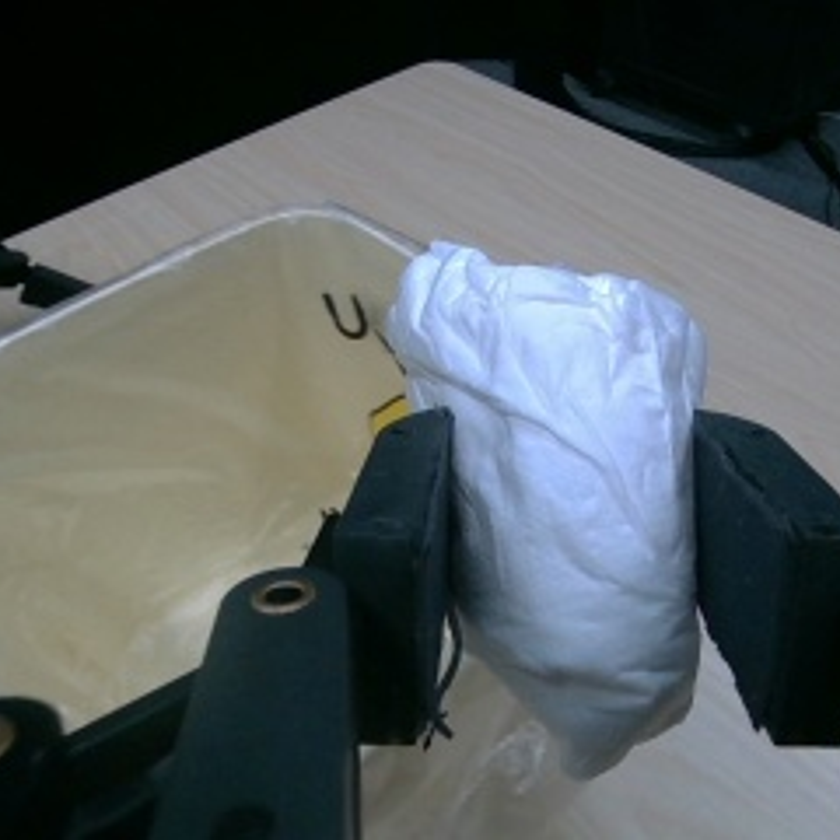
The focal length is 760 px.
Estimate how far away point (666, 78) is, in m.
1.823
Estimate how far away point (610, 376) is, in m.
0.096
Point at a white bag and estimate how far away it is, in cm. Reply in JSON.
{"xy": [558, 481], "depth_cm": 9.2}
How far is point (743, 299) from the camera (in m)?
0.435
